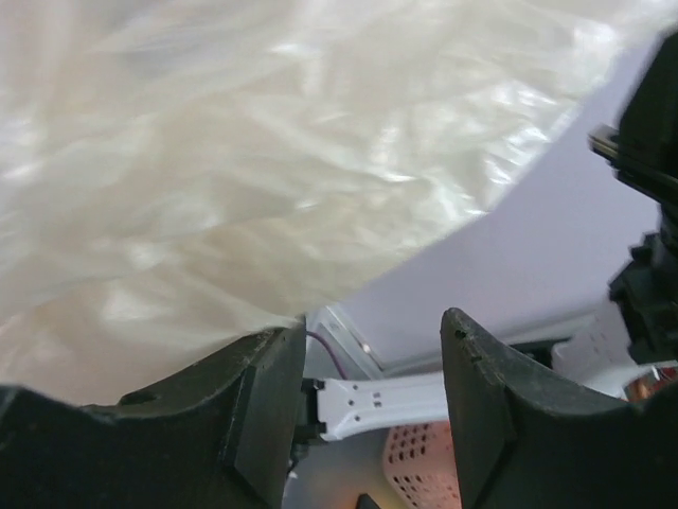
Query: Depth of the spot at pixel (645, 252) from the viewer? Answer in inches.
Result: 11.1 in
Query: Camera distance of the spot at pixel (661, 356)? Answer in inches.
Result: 11.1 in
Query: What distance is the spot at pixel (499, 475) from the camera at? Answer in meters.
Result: 0.074 m
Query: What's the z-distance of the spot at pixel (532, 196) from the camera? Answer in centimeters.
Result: 64.1 cm
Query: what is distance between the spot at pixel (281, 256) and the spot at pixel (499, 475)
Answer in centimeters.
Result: 8.5 cm
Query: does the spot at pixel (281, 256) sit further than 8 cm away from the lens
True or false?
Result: true
